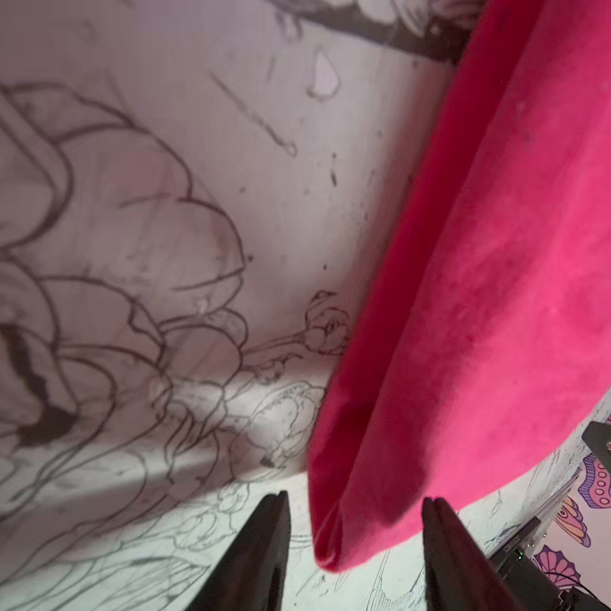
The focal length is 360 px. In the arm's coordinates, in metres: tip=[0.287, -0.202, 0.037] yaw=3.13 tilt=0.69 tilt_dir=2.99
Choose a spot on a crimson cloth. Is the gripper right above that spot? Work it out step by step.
Crimson cloth: pixel (600, 92)
Where the gripper would land: (354, 509)
Gap right in the picture ≈ 0.055 m
Gap up in the picture ≈ 0.090 m
Picture right, in the arm's axes = (cos(yaw), sin(yaw)) = (cos(3.13), sin(3.13)) = (-1.000, 0.012)
Picture up, in the arm's axes = (-sin(yaw), cos(yaw)) = (-0.012, -1.000)
Move = gap right × picture right + gap up × picture up = 0.055 × (-1.000, 0.012) + 0.090 × (-0.012, -1.000) = (-0.056, -0.089) m
Goal = tip + move = (0.287, -0.202) + (-0.056, -0.089) = (0.231, -0.291) m
Distance to move = √((-0.056)² + (-0.089)²) = 0.105 m
Lined up (within 0.02 m)? 0.105 ≥ 0.02, so no
